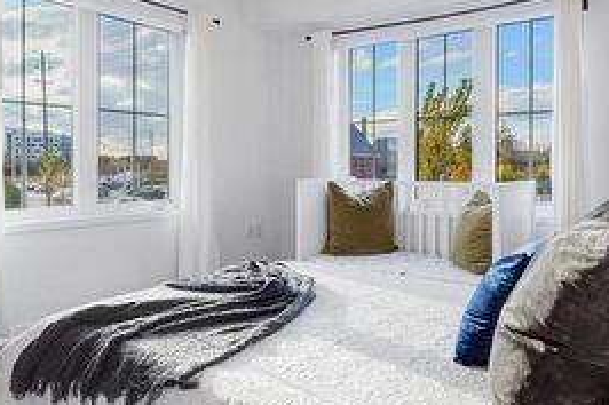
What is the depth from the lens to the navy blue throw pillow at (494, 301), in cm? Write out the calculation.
Edges: (530, 244), (473, 367)
True size parallel to the image plane ≈ 37.3 cm
Size in the image = sqrt((530 - 473)^2 + (367 - 244)^2) = 136 px
Focal length ≈ 600 px
Depth = focal length * true size / size in the image = 600 * 37.3 / 136 = 164.6 cm
